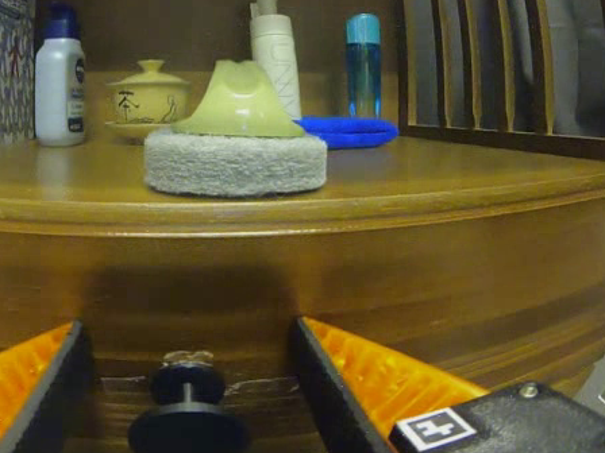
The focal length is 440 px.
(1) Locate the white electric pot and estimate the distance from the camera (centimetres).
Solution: Not found.
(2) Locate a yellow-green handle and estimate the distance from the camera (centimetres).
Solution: column 235, row 107, 16.7 cm
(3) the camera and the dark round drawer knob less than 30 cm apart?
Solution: Yes.
